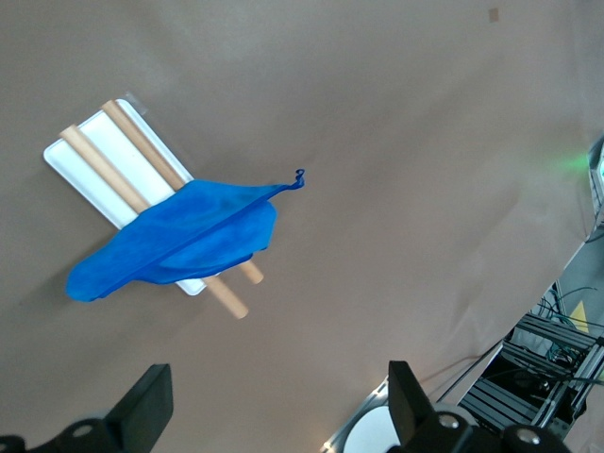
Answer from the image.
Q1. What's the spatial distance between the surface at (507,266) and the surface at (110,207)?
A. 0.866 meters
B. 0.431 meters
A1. A. 0.866 meters

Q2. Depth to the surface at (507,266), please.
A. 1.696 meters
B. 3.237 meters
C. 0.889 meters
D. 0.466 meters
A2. C. 0.889 meters

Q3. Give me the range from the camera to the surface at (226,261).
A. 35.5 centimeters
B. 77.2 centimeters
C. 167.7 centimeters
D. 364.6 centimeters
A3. A. 35.5 centimeters

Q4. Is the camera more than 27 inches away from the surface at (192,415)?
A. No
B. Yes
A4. A. No

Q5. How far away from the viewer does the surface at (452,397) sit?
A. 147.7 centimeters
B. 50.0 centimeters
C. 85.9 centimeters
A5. C. 85.9 centimeters

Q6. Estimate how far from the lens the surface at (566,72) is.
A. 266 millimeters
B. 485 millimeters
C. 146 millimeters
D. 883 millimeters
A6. D. 883 millimeters

